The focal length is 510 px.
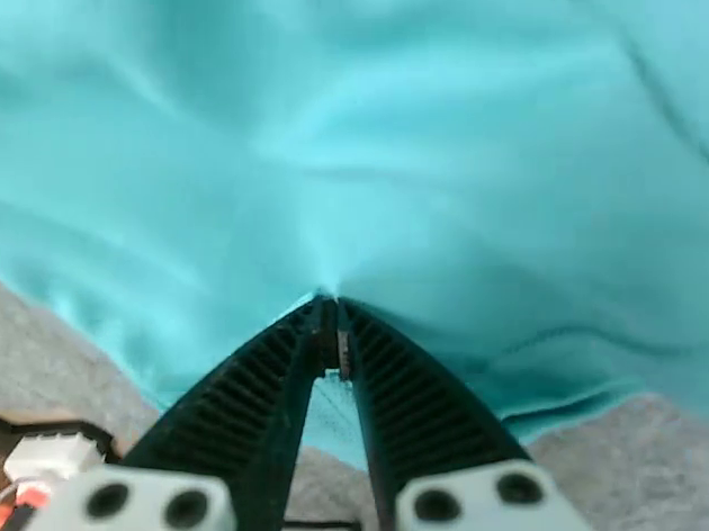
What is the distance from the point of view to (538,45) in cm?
9.7

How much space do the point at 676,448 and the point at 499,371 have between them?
6.5cm

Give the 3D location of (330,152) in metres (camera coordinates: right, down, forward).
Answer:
(-0.006, -0.027, 0.121)

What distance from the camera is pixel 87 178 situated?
14.3cm

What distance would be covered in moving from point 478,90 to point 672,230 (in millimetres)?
53

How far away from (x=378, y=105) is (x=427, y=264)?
44mm

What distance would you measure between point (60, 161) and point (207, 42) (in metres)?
0.062

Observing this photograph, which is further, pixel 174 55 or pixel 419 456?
pixel 174 55

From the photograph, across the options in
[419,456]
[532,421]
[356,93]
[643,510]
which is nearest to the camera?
[419,456]

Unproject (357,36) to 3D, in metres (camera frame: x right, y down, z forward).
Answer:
(0.001, -0.046, 0.102)

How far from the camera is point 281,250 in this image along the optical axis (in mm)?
144

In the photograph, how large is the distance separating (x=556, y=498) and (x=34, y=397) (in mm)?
248

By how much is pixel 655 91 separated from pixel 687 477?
0.137m

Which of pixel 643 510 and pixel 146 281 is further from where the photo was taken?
pixel 643 510

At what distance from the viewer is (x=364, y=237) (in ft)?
0.440

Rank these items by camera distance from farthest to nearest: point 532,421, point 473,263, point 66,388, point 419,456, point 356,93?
point 66,388 → point 532,421 → point 473,263 → point 356,93 → point 419,456

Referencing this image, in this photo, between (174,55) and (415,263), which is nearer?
(174,55)

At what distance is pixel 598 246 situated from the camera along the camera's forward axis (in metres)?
0.121

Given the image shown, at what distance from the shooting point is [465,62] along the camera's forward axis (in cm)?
10.2

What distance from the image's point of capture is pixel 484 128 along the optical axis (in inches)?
4.32

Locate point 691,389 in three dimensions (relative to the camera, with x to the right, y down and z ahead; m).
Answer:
(0.092, 0.034, 0.141)

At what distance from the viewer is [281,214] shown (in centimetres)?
13.6

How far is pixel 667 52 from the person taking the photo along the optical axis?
92mm
